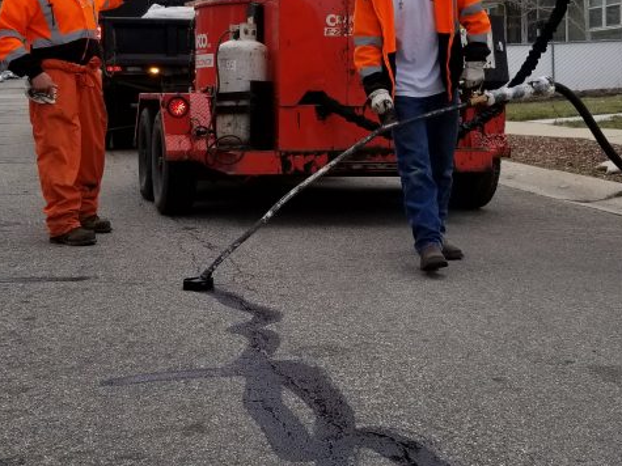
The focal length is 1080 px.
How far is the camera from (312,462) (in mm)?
3276

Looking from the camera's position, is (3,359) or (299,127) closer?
(3,359)

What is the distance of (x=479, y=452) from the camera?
3336mm

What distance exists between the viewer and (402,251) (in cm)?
670

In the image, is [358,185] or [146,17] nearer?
[358,185]

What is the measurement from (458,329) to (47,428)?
195 centimetres

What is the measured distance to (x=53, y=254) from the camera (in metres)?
6.63

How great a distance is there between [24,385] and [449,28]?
3.30 meters

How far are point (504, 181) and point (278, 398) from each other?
746 centimetres

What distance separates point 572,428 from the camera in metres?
3.55

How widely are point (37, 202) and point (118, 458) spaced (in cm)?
608

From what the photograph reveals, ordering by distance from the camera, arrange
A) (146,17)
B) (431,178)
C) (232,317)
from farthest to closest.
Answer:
(146,17) > (431,178) > (232,317)

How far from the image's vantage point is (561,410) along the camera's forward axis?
3720mm

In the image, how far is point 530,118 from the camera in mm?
17726

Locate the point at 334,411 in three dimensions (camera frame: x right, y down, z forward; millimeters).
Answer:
(81, 609, 3715)

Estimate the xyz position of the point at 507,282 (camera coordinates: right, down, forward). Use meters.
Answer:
(1.05, 0.26, 5.77)

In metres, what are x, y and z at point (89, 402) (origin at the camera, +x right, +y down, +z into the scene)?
(-0.77, 0.59, 3.81)

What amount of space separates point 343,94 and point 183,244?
64.1 inches

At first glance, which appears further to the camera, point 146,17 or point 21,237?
point 146,17

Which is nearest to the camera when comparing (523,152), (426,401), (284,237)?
(426,401)

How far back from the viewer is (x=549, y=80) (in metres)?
6.23

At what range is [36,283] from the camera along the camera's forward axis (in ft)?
19.0

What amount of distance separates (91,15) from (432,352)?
3918mm
